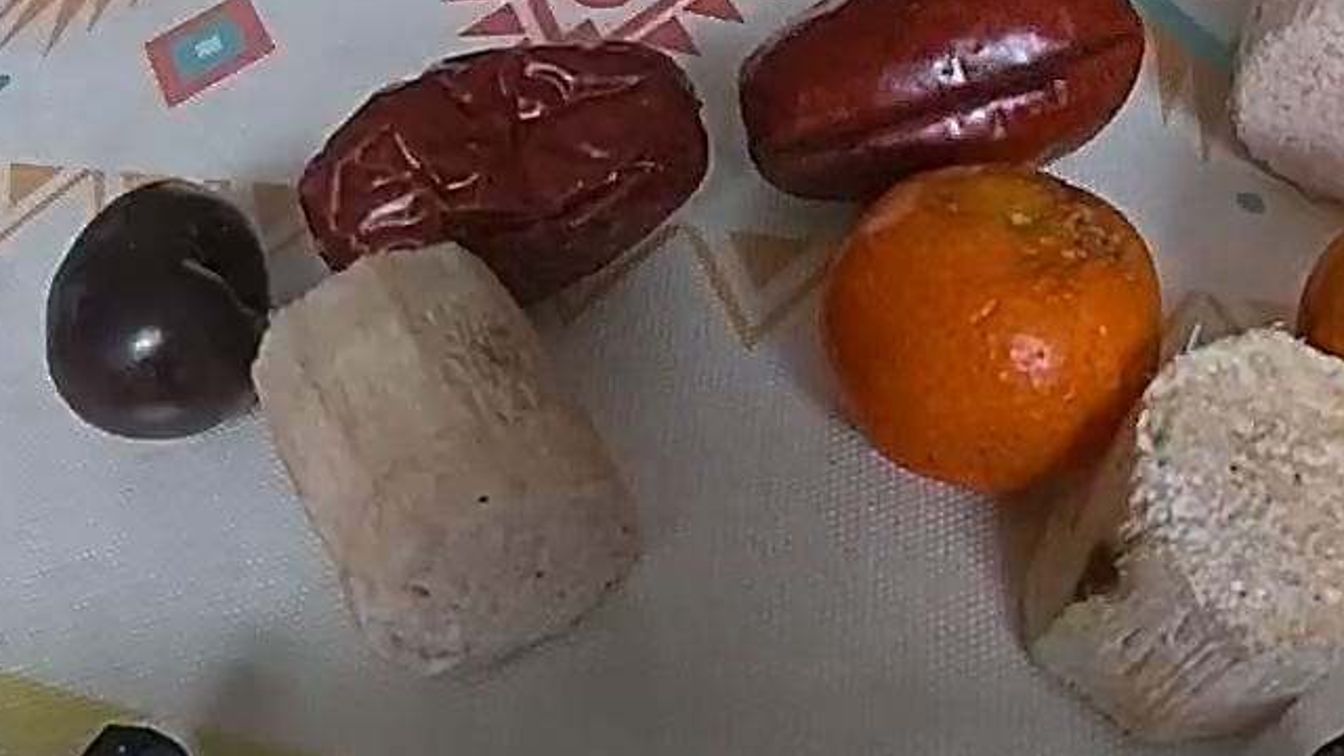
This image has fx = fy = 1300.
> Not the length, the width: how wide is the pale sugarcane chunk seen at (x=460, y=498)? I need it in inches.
Probably around 1.0 in.
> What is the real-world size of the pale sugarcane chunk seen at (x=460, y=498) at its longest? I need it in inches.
1.5 in or so.
